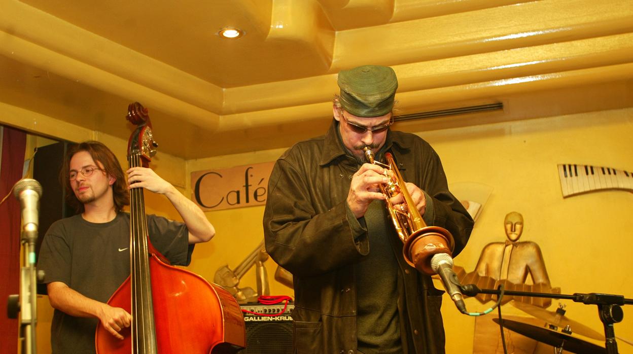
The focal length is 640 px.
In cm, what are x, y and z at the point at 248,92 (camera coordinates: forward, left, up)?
(463, 49, 61)

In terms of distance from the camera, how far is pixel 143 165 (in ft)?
9.87

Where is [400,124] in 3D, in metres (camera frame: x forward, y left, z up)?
(4.86, -0.63, 0.40)

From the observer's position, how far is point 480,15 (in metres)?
4.30

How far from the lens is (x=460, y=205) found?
2324 millimetres

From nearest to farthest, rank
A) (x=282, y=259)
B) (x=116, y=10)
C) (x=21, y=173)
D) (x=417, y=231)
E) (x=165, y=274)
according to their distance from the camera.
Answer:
(x=417, y=231), (x=282, y=259), (x=165, y=274), (x=116, y=10), (x=21, y=173)

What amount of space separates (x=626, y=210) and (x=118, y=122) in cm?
363

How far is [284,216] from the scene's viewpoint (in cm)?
222

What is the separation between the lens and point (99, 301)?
2922 millimetres

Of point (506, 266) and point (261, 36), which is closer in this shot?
point (261, 36)

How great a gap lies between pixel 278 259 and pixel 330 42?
100.0 inches

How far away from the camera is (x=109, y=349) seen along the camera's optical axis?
8.50 ft

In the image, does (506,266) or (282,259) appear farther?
(506,266)

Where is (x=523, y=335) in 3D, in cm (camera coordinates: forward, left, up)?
(423, -136, -104)

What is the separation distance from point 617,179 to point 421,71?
5.35 ft

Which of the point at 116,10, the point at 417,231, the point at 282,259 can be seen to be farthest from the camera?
the point at 116,10

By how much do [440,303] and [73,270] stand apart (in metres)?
1.72

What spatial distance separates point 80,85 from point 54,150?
2.61 feet

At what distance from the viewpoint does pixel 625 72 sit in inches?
160

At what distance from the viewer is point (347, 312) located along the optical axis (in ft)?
6.91

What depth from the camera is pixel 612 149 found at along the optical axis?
465 centimetres

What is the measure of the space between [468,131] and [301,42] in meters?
1.71

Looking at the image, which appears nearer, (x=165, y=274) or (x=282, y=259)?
(x=282, y=259)
